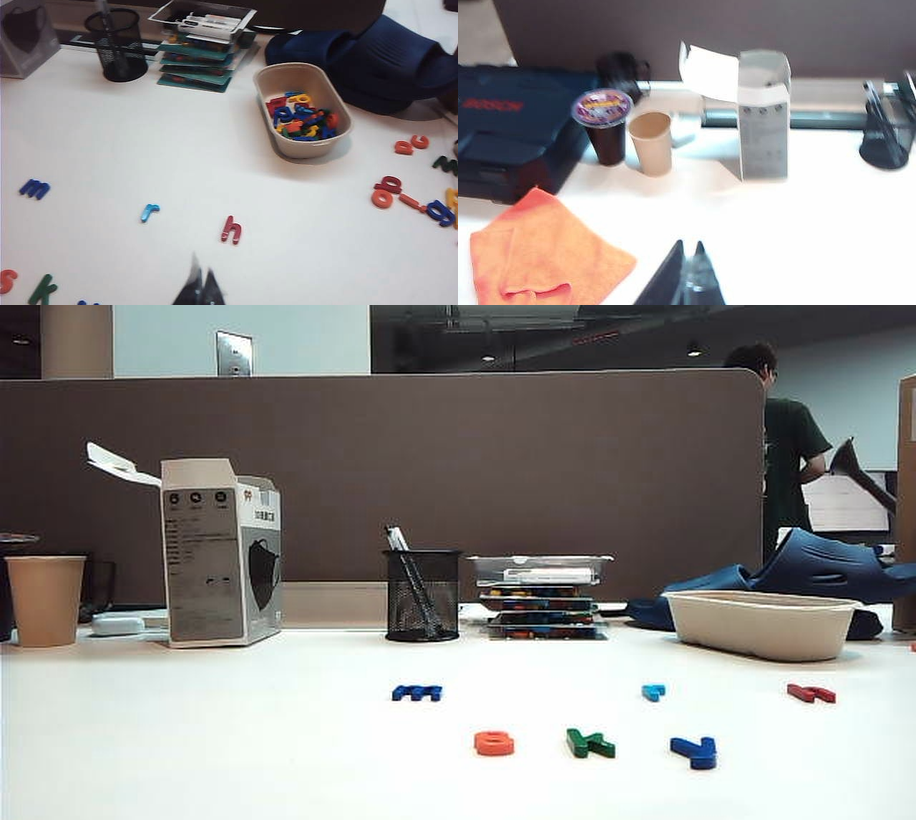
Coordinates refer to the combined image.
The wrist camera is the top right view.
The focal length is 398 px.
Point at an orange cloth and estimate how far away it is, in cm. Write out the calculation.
Position in the image: (545, 256)
Edge pixels: (470, 247), (616, 247)
Span in the image = 616 - 470 = 146 px
Real span ~ 21.3 cm
Distance from the camera = focal length * real span / span in the image = 398 * 21.3 / 146 = 58.1 cm
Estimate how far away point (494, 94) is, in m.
0.752
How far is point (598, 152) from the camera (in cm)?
68.9
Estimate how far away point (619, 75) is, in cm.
85.1
